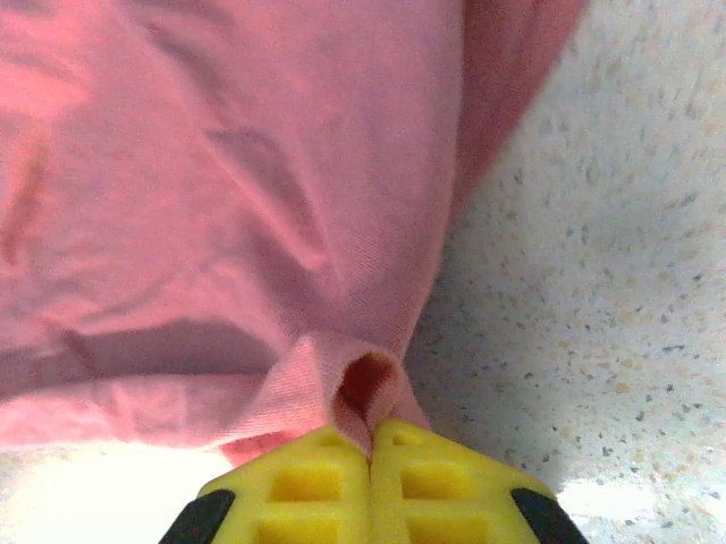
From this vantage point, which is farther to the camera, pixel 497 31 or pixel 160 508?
pixel 160 508

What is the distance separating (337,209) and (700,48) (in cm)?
12.8

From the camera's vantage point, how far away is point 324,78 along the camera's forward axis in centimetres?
18.5

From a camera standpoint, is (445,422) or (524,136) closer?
(524,136)

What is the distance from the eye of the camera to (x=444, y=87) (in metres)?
0.161

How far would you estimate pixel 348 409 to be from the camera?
0.087 meters

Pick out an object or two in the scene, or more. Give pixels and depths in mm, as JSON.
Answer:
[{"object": "pink cloth", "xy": [227, 170], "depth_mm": 222}]

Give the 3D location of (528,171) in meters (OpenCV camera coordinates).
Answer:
(0.058, -0.037, 0.157)

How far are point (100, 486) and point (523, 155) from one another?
347 millimetres

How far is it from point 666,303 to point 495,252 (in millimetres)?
56

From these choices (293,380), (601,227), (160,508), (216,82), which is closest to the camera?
(293,380)

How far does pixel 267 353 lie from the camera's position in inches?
8.68

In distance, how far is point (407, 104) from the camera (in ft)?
0.551

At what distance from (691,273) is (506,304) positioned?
0.187ft

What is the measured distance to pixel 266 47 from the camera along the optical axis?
19.8 cm

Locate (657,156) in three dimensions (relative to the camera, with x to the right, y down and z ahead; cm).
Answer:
(9.1, -3.7, 13.7)

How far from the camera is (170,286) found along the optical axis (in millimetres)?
253

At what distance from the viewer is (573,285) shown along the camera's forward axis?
152mm
